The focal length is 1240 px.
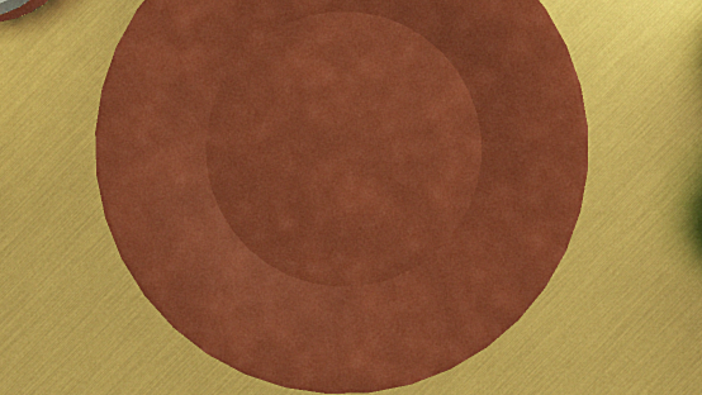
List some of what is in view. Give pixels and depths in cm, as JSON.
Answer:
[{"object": "plate", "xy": [341, 147], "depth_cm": 59.3}]

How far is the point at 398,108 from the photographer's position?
593 mm

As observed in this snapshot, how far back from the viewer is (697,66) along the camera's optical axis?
601 millimetres

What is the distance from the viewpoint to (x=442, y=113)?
59.4cm

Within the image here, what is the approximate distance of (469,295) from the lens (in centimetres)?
59.2

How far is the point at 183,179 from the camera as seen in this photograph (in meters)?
0.59

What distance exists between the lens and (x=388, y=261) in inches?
23.54

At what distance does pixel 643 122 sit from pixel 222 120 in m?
0.20

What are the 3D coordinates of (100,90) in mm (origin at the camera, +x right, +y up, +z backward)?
(-118, 50, -591)

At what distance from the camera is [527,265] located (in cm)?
58.8

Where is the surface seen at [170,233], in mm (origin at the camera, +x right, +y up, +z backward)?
(-84, -17, -585)

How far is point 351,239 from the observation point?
59.7cm
